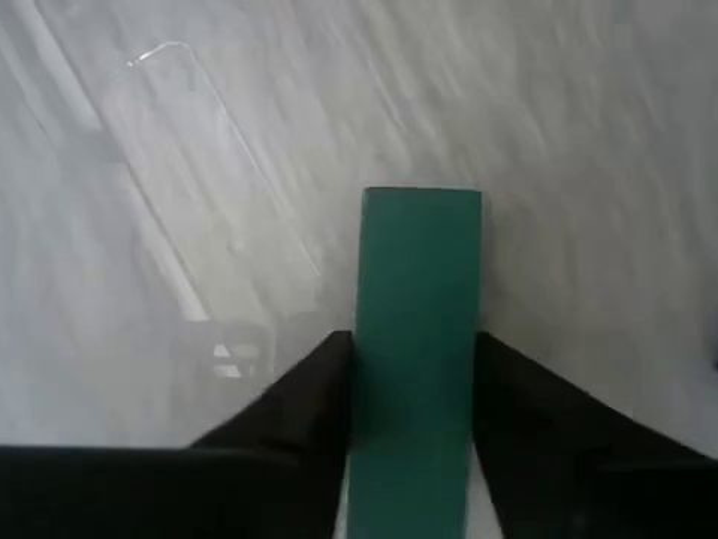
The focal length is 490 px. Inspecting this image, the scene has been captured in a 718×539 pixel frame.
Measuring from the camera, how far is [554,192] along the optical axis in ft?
0.375

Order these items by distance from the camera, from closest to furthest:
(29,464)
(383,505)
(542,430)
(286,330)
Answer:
(29,464) → (542,430) → (383,505) → (286,330)

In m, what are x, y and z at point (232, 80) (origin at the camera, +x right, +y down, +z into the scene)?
(-0.031, -0.046, 0.116)

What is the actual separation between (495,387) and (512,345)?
3.4 centimetres

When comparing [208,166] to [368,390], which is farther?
[208,166]

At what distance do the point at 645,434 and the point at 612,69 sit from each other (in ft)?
0.293

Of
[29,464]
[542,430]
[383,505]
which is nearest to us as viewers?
[29,464]

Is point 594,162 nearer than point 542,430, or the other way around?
point 542,430

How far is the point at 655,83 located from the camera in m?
0.114

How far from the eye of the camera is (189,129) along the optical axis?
0.381 ft

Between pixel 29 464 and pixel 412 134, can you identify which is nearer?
pixel 29 464

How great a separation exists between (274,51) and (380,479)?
3.91 inches

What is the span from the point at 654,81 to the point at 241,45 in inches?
3.87

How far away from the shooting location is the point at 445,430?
0.096 m

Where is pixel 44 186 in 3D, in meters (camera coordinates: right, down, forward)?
(-0.078, -0.020, 0.117)

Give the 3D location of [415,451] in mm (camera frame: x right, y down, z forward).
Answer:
(11, 36, 96)

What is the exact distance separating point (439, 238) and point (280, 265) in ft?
0.130

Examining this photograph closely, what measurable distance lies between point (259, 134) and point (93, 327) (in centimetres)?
6.2

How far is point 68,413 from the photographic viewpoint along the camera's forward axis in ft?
0.379

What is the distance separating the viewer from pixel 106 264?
0.381 ft

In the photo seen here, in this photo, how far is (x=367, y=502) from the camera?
0.310 ft

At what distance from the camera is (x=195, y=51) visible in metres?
0.117

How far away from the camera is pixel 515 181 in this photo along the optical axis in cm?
11.5
